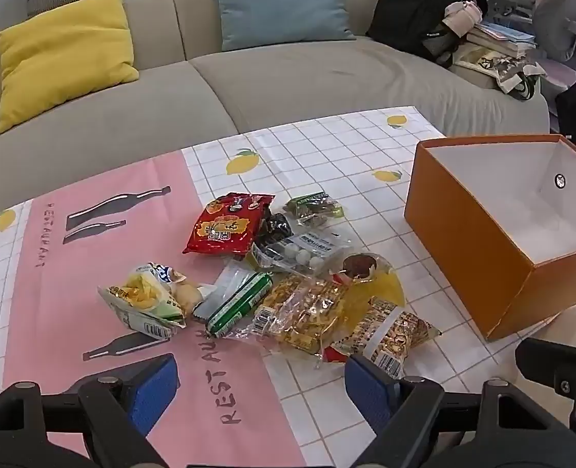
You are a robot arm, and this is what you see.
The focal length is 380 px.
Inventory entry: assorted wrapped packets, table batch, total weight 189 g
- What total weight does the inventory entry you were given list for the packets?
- 189 g
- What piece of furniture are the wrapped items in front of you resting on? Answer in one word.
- Table
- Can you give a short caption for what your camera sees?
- Wrapped packets piled beside an open box
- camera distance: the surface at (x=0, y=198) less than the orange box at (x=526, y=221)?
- No
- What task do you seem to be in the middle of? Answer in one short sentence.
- I seem to be tidying a pile of wrapped items on a table, perhaps into an open box.
